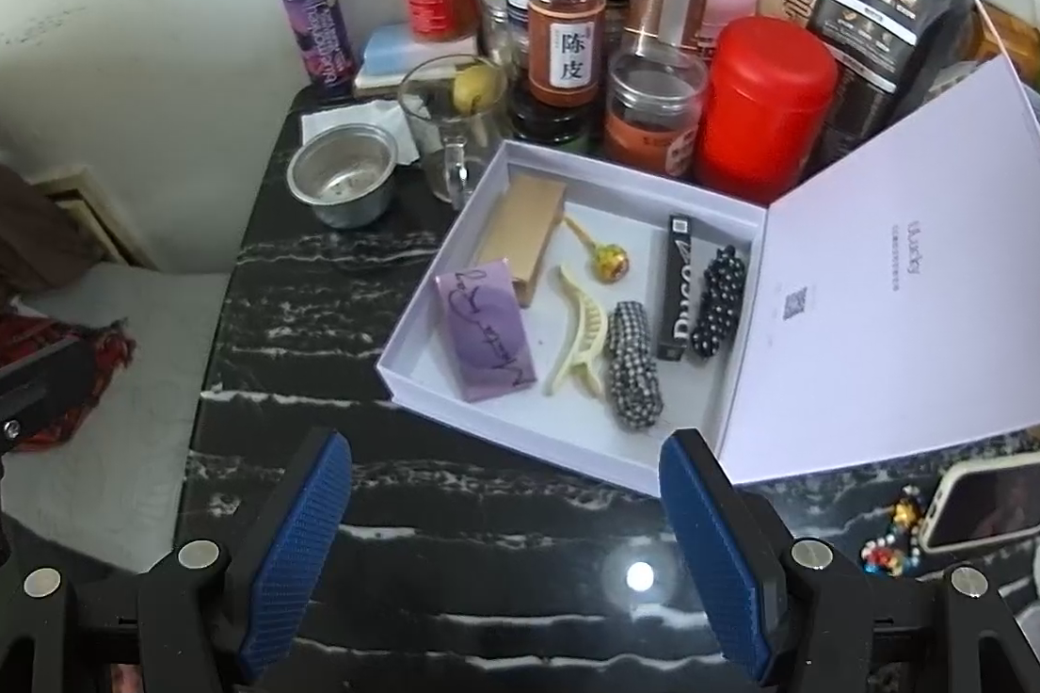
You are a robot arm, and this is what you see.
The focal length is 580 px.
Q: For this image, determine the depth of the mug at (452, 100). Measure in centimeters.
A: About 57.6 cm
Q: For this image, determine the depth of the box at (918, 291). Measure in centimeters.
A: About 23.0 cm
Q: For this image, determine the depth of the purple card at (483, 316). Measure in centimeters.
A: About 39.7 cm
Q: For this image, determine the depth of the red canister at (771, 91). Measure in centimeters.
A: About 37.6 cm
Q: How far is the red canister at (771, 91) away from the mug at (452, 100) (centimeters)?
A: About 32.3 cm
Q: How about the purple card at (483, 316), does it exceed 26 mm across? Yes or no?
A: Yes
